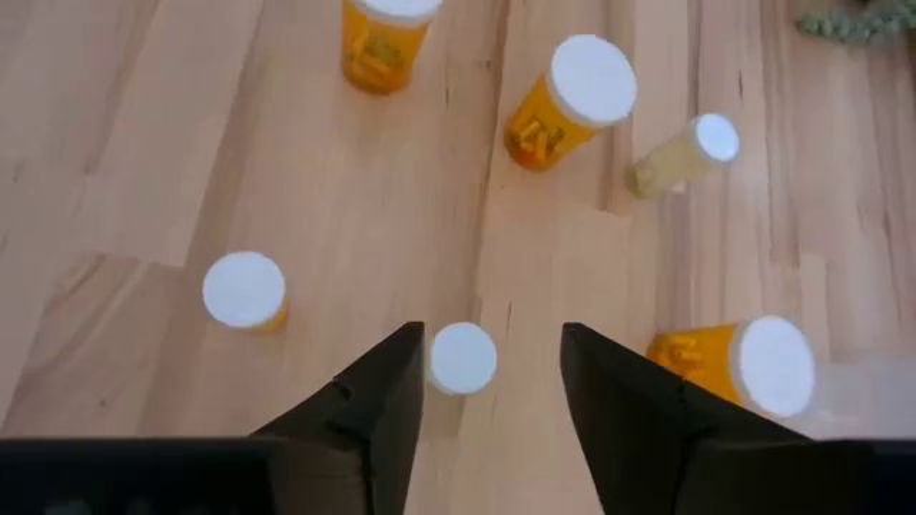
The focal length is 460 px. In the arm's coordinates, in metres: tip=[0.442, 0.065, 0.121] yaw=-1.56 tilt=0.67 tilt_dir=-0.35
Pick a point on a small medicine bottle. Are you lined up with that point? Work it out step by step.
Small medicine bottle: pixel (464, 356)
Where the gripper would land if lowered vertically: (435, 357)
Offset right in the picture ≈ 0.011 m
Offset up in the picture ≈ 0.001 m
Picture right, in the arm's axes = (cos(yaw), sin(yaw)) = (cos(-1.56), sin(-1.56)) = (0.011, -1.000)
Picture up, in the arm's axes = (-sin(yaw), cos(yaw)) = (1.000, 0.011)
Move = offset right × picture right + offset up × picture up = 0.011 × (0.011, -1.000) + 0.001 × (1.000, 0.011) = (0.001, -0.011) m
Target = tip + move = (0.442, 0.065) + (0.001, -0.011) = (0.443, 0.054) m
Distance to move = √(0.001² + (-0.011)²) = 0.011 m
Lined up (within 0.02 m)? 0.011 < 0.02, so yes
